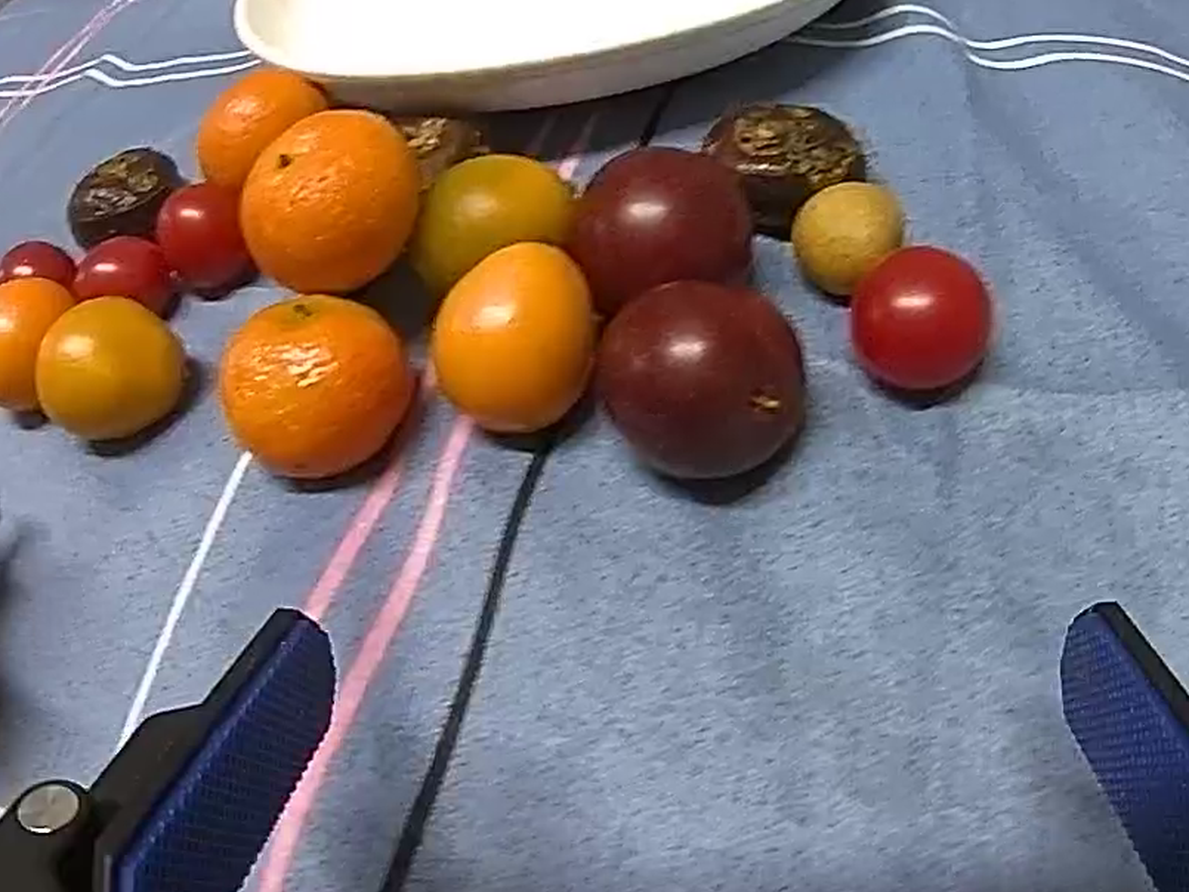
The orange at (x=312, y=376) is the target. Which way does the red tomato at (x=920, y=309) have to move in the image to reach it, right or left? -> Left
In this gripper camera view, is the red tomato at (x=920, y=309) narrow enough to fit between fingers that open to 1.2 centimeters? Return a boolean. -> False
